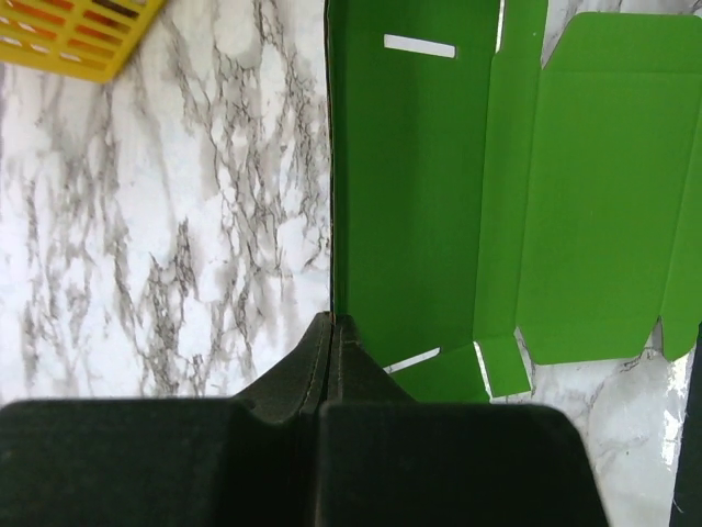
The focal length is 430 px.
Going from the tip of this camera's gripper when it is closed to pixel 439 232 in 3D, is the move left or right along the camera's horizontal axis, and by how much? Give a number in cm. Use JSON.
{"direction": "right", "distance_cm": 4.0}

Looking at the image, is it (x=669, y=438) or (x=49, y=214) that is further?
(x=49, y=214)

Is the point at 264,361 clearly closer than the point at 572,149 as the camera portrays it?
No

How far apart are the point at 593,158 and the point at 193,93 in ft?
1.072

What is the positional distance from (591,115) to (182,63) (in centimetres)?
34.3

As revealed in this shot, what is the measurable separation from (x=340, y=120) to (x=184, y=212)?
0.293 meters

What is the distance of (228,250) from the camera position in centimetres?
36.4

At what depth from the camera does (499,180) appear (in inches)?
7.28

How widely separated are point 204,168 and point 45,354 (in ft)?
1.048

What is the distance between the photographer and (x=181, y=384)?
395mm

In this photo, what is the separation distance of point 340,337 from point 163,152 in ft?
1.151

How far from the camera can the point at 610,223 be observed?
203 millimetres

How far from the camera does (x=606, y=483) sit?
0.246 meters

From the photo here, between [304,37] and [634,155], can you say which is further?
[304,37]

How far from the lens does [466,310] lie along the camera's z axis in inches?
7.49

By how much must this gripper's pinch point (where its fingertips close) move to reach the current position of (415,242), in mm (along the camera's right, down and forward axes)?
(30, -29, 16)

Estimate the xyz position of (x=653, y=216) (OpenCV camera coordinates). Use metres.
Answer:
(0.144, -0.025, 0.204)

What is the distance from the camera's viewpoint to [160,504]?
0.029m

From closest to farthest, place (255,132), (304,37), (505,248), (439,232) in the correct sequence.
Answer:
(439,232)
(505,248)
(304,37)
(255,132)

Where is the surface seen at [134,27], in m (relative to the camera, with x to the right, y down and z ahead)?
(-0.196, -0.215, 0.380)

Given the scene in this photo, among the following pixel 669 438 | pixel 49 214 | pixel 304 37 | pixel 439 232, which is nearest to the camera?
pixel 439 232

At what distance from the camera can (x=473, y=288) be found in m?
0.190

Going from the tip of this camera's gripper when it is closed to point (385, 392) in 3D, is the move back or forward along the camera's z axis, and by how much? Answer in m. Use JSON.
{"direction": "back", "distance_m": 0.069}

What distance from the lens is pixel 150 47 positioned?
398mm

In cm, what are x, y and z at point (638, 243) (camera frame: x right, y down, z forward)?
(13.9, -1.2, 20.8)

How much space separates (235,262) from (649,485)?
0.318 meters

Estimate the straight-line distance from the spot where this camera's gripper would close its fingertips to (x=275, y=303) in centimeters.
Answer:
20.3
